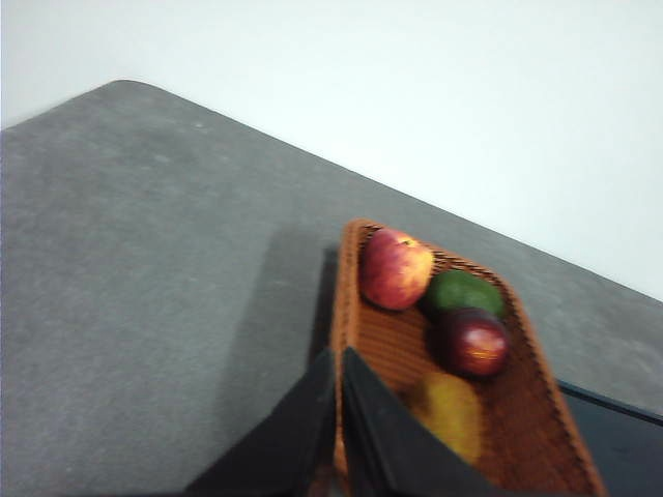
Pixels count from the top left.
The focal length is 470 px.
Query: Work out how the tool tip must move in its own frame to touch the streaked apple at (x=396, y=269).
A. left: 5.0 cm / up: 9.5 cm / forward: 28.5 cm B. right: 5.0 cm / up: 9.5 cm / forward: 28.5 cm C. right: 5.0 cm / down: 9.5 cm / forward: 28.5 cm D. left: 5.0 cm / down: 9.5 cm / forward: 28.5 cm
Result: C
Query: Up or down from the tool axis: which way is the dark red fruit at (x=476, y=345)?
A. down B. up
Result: A
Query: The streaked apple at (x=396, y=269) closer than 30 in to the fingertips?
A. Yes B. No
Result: A
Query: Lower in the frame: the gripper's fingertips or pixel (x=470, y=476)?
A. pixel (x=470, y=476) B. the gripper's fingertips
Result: A
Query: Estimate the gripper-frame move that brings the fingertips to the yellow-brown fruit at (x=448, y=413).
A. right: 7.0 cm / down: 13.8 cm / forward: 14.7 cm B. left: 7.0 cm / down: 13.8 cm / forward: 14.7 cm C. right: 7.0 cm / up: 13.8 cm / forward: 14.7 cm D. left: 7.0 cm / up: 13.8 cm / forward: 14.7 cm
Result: A
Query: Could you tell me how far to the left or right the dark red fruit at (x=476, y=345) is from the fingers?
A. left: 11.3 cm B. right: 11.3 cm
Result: B
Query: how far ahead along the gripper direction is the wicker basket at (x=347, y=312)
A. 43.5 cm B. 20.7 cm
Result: B
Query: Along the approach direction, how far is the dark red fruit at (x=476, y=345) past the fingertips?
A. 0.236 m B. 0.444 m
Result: A
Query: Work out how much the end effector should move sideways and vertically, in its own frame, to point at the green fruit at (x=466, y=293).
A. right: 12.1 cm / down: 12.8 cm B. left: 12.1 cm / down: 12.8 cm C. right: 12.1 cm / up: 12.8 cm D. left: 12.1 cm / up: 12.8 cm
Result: A
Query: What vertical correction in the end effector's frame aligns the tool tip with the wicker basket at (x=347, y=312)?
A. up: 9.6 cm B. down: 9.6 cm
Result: B
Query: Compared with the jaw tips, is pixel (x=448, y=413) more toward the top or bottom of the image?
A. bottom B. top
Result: A
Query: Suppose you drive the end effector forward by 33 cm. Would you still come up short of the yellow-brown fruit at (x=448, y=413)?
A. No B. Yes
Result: A
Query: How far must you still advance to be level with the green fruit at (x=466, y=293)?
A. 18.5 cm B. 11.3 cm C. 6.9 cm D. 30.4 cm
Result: D
